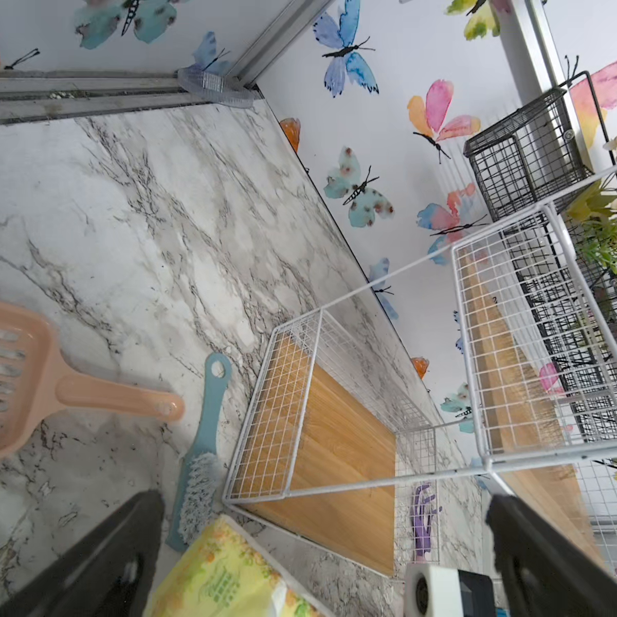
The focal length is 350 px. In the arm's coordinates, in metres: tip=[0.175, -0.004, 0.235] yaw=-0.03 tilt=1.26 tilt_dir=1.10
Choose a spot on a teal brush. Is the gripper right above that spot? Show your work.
Teal brush: at (199, 470)
Spot straight below the gripper: (29, 535)
Error right in the image ≈ 0.102 m
Error up in the image ≈ 0.047 m
Image right, in the arm's axes = (cos(yaw), sin(yaw)) = (cos(-0.03), sin(-0.03)) = (1.000, -0.030)
Image up, in the arm's axes = (-sin(yaw), cos(yaw)) = (0.030, 1.000)
Move = error right · image right + error up · image up = 0.102 · (1.000, -0.030) + 0.047 · (0.030, 1.000) = (0.103, 0.044) m
Target = tip + move = (0.175, -0.004) + (0.103, 0.044) = (0.278, 0.040) m
Length of the move = √(0.103² + 0.044²) = 0.112 m
Lined up (within 0.02 m)? 0.112 ≥ 0.02, so no
